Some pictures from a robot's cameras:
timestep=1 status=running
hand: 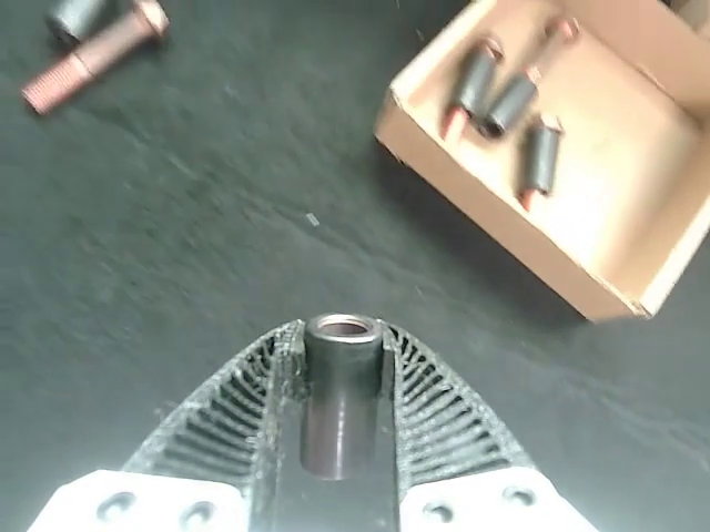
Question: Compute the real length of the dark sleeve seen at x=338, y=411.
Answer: 1.6 inches.

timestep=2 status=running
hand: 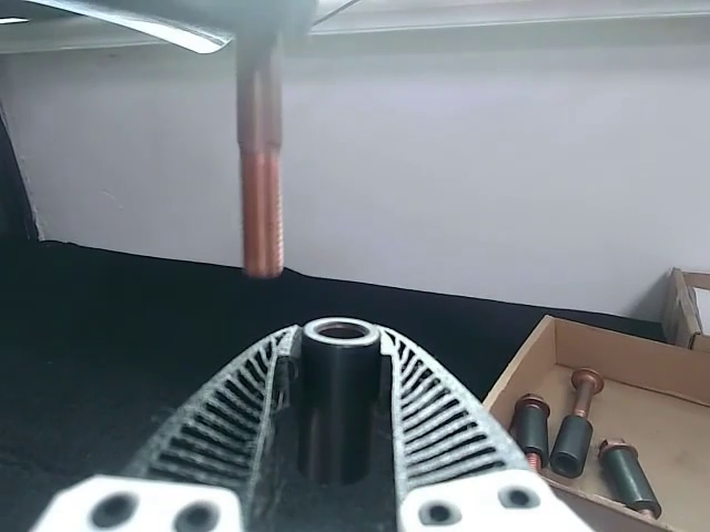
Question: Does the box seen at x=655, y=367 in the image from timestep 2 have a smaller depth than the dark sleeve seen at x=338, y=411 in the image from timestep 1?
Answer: Nope.

